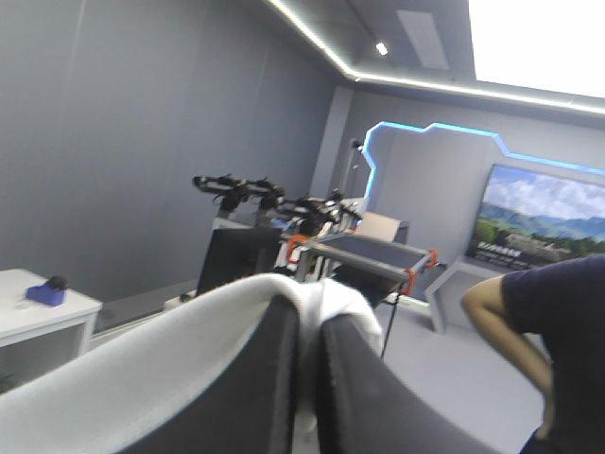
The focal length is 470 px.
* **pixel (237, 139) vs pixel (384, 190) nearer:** Pixel (237, 139)
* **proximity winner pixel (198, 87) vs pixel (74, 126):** Pixel (74, 126)
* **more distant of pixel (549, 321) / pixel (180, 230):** Pixel (180, 230)
